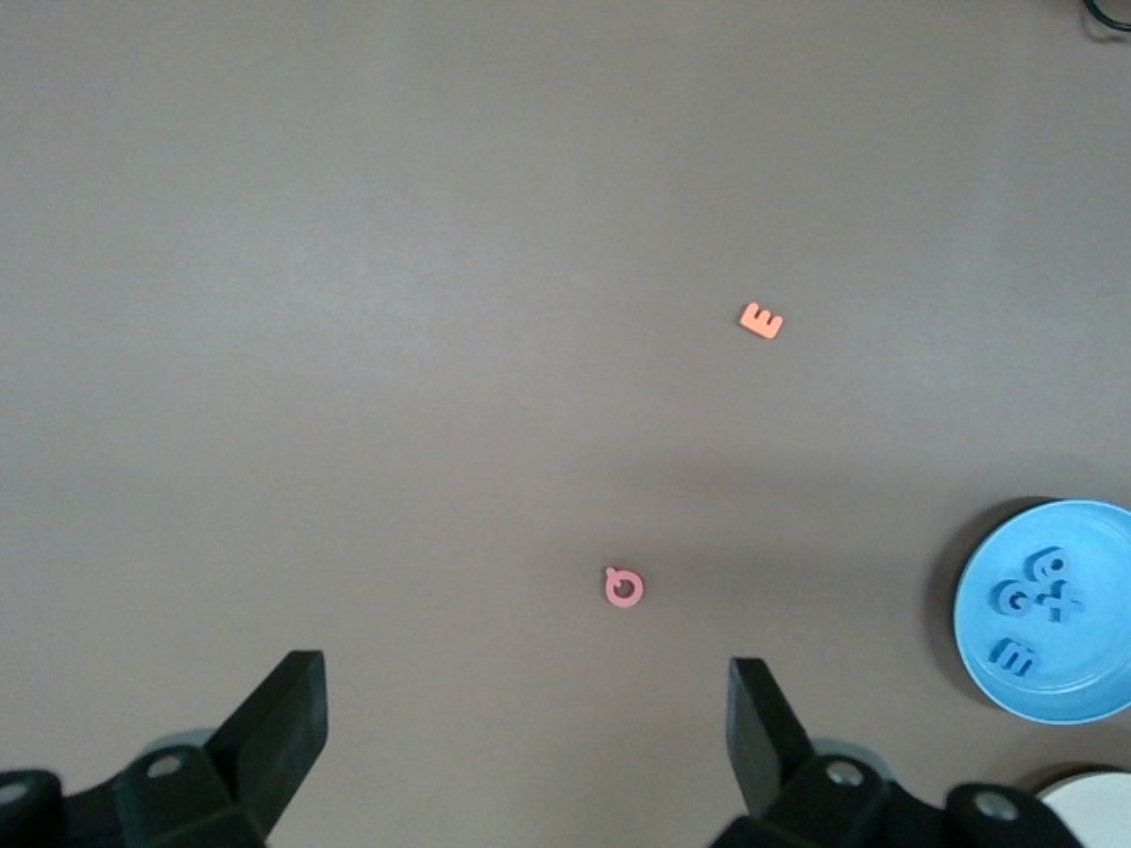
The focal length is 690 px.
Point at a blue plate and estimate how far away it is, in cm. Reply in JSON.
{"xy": [1043, 605], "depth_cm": 59.6}
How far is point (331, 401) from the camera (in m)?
0.591
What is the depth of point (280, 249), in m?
0.580
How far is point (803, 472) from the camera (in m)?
0.595
